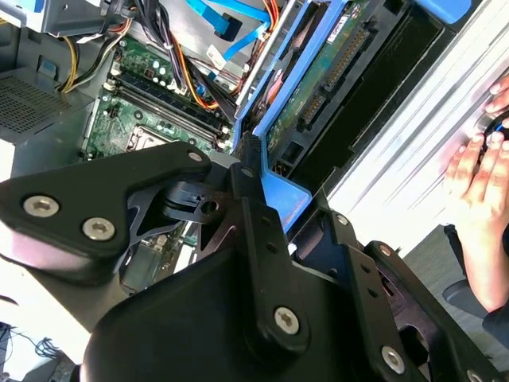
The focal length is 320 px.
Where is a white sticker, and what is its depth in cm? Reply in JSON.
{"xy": [216, 57], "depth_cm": 32.7}
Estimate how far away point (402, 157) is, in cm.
43.9
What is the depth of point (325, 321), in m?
0.079
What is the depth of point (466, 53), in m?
0.371
